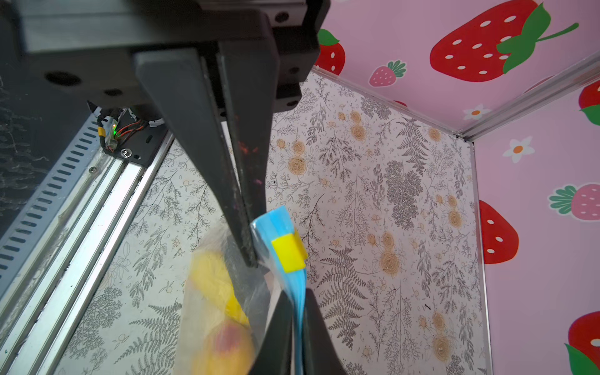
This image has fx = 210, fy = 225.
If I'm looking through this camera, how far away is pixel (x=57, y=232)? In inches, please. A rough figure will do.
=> 12
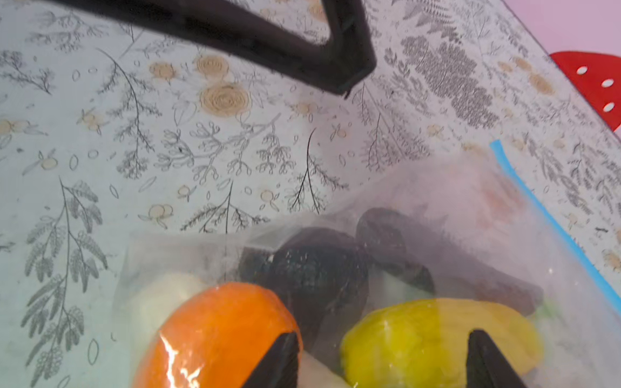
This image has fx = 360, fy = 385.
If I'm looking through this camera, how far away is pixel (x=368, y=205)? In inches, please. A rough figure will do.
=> 11
